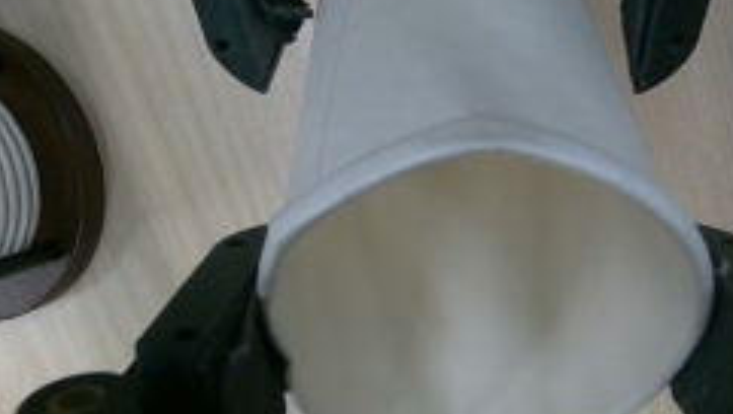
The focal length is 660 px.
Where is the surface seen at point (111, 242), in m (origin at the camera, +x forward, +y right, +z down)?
(0.242, -0.090, 0.012)

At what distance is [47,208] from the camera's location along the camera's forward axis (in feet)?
0.76

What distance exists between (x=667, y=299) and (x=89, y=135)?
20.4 cm

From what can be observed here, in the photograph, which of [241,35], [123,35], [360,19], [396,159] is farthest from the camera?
[123,35]

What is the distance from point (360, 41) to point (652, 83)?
0.06m

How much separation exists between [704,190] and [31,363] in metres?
0.25

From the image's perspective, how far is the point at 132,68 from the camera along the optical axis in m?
0.23

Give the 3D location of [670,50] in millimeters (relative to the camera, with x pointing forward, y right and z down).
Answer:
(106, 51, -26)

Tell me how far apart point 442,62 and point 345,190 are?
19mm

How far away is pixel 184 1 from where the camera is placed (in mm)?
215

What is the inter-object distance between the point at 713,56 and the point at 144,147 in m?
0.18

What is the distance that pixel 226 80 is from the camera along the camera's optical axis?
0.710 ft

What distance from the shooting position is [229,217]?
0.743ft

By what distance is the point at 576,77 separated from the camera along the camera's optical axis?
7.6cm

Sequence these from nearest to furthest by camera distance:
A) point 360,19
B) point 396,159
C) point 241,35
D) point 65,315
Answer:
point 396,159
point 360,19
point 241,35
point 65,315

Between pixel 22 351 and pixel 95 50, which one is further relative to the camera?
pixel 22 351

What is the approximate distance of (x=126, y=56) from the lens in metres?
0.23

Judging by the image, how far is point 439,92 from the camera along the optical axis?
70 mm

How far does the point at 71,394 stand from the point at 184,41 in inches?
6.62

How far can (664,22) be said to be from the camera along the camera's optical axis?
10.2 centimetres

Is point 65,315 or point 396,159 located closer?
point 396,159

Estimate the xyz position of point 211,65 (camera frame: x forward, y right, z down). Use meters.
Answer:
(0.217, -0.049, -0.045)

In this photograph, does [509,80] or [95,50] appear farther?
[95,50]
